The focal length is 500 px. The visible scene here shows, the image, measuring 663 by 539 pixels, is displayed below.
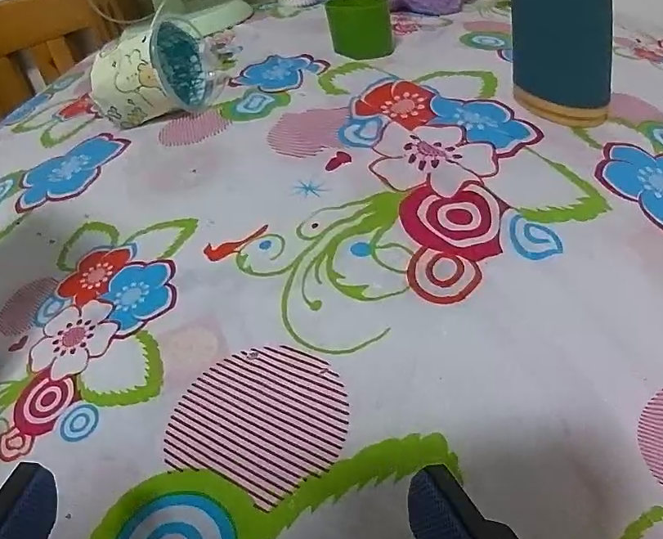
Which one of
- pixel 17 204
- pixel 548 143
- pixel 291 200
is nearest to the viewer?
pixel 291 200

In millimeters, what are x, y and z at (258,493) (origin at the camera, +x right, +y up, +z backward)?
(-19, -63, -132)

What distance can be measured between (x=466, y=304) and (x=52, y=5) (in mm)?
783

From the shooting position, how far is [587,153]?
0.25 meters

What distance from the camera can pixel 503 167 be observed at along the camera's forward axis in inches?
9.53

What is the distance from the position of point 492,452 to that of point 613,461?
40 mm

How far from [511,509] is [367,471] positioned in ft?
0.14

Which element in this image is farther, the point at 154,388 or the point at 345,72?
the point at 345,72

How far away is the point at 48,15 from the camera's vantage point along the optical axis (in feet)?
2.11

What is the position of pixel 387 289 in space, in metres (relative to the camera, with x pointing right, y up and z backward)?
(0.021, -0.007, -0.187)

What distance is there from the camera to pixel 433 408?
5.82 inches

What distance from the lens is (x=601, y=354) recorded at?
0.507ft

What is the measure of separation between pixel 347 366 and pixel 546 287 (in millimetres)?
83

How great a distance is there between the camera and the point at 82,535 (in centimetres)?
12.2

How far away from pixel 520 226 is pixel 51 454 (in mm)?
205

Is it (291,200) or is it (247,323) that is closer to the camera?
(247,323)

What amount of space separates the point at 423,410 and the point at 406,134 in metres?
0.17

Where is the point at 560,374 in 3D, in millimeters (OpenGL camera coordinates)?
(77, -31, -151)

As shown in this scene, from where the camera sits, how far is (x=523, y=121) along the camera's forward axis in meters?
0.28

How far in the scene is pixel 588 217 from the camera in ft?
0.68

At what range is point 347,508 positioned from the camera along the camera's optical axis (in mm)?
127

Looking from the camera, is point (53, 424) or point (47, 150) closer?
point (53, 424)

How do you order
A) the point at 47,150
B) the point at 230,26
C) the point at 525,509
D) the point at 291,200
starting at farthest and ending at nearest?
the point at 230,26 → the point at 47,150 → the point at 291,200 → the point at 525,509
